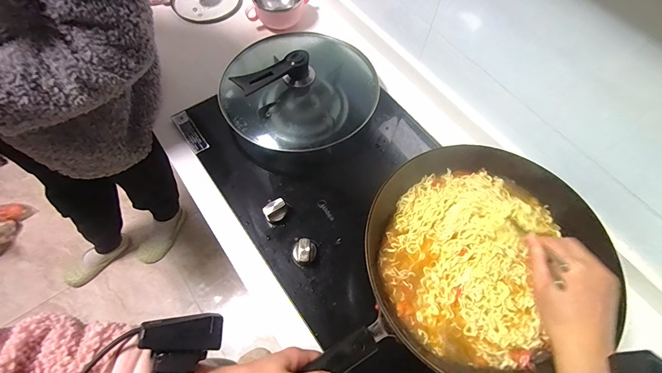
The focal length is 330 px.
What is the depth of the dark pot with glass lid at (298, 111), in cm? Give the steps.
Edge pixels: (217, 99), (379, 99)
Real size ≈ 33.2 cm
Size in pixels = 379 − 217 = 162 px
Depth = focal length × real size ÷ size in pixels = 330 × 33.2 ÷ 162 = 67.6 cm
